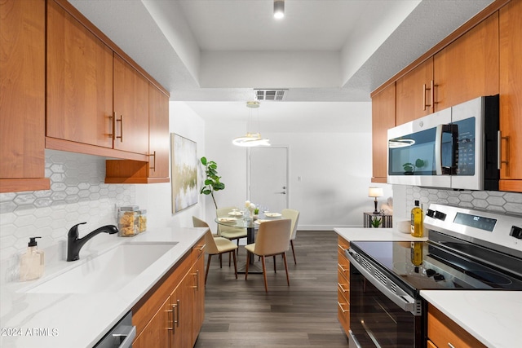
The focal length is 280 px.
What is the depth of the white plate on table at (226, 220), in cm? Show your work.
Endpoints: (217, 219), (237, 219)
Physical size ≈ 27.3 cm
Size in pixels = 237 - 217 = 20 px
Distance = focal length · physical size / size in pixels = 280 · 27.3 / 20 = 382.2 cm
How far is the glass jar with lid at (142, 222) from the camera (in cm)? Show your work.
Endpoints: (142, 209), (142, 232)
Physical size ≈ 19.9 cm
Size in pixels = 232 - 209 = 23 px
Distance = focal length · physical size / size in pixels = 280 · 19.9 / 23 = 242.3 cm
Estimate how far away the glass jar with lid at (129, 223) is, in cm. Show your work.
Endpoints: (127, 205), (127, 237)
Physical size ≈ 24.8 cm
Size in pixels = 237 - 205 = 32 px
Distance = focal length · physical size / size in pixels = 280 · 24.8 / 32 = 217.0 cm
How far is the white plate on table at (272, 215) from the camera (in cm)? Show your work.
Endpoints: (264, 215), (281, 215)
Physical size ≈ 25.9 cm
Size in pixels = 281 - 264 = 17 px
Distance = focal length · physical size / size in pixels = 280 · 25.9 / 17 = 426.6 cm
